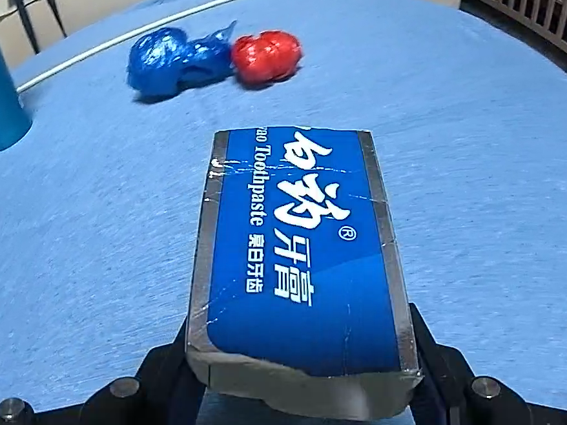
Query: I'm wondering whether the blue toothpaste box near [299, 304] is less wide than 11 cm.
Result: yes
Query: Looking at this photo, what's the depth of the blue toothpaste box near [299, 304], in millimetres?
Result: 93 mm
